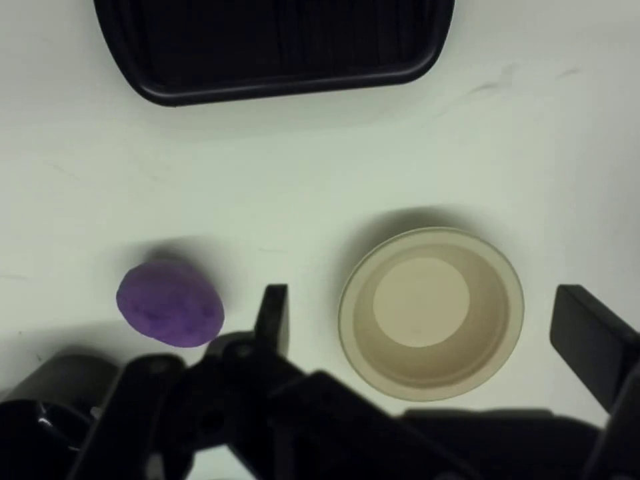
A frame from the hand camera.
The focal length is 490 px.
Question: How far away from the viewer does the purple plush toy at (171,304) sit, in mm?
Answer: 368 mm, roughly.

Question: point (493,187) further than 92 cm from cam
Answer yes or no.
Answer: No

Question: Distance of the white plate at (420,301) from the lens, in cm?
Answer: Looks like 44.6 cm.

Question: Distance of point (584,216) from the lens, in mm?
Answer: Estimated at 431 mm.

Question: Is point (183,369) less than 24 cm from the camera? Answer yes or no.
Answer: Yes

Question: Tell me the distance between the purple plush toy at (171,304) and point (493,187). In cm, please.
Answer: They're about 28.2 cm apart.

